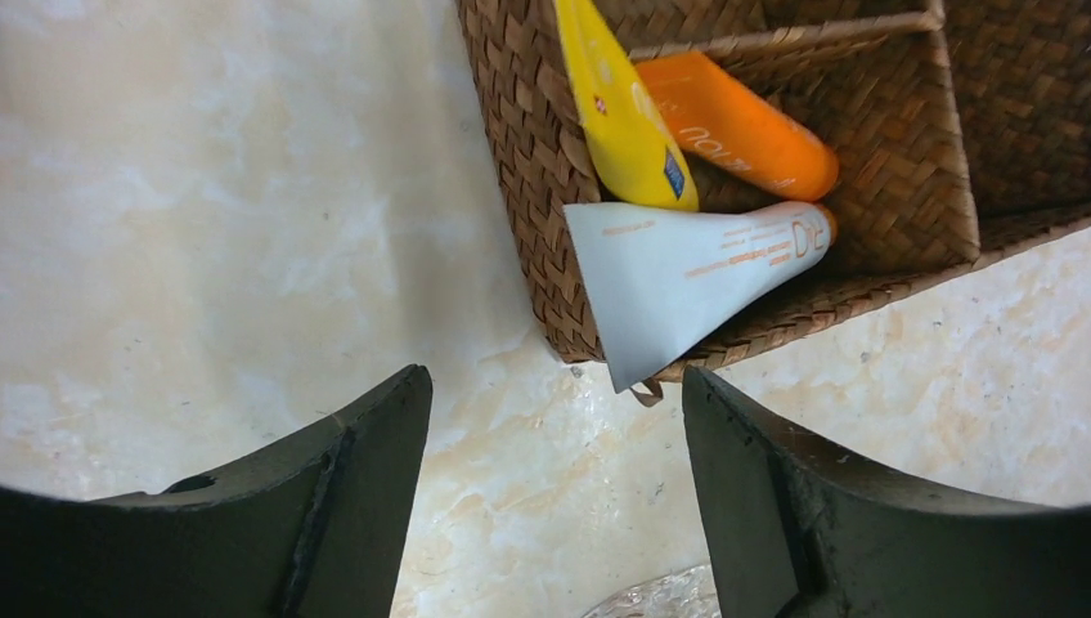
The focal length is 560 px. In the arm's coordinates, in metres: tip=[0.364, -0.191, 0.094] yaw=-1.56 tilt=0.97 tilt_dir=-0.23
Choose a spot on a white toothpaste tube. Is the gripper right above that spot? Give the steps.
White toothpaste tube: pixel (676, 267)
Spot straight below the gripper: (490, 368)
Error right in the image ≈ 0.028 m
Error up in the image ≈ 0.030 m
Image right, in the arm's axes = (cos(yaw), sin(yaw)) = (cos(-1.56), sin(-1.56)) = (0.011, -1.000)
Image up, in the arm's axes = (-sin(yaw), cos(yaw)) = (1.000, 0.011)
Move = error right × image right + error up × image up = 0.028 × (0.011, -1.000) + 0.030 × (1.000, 0.011) = (0.030, -0.028) m
Target = tip + move = (0.364, -0.191) + (0.030, -0.028) = (0.394, -0.219) m
Length of the move = √(0.030² + (-0.028)²) = 0.041 m
Lined up (within 0.02 m)? 0.041 ≥ 0.02, so no
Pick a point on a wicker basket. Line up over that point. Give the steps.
Wicker basket: pixel (941, 93)
Spot straight below the gripper: (490, 368)
Error right in the image ≈ 0.150 m
Error up in the image ≈ 0.101 m
Image right, in the arm's axes = (cos(yaw), sin(yaw)) = (cos(-1.56), sin(-1.56)) = (0.011, -1.000)
Image up, in the arm's axes = (-sin(yaw), cos(yaw)) = (1.000, 0.011)
Move = error right × image right + error up × image up = 0.150 × (0.011, -1.000) + 0.101 × (1.000, 0.011) = (0.103, -0.149) m
Target = tip + move = (0.364, -0.191) + (0.103, -0.149) = (0.467, -0.340) m
Length of the move = √(0.103² + (-0.149)²) = 0.181 m
Lined up before moving (within 0.02 m)? 0.181 ≥ 0.02, so no
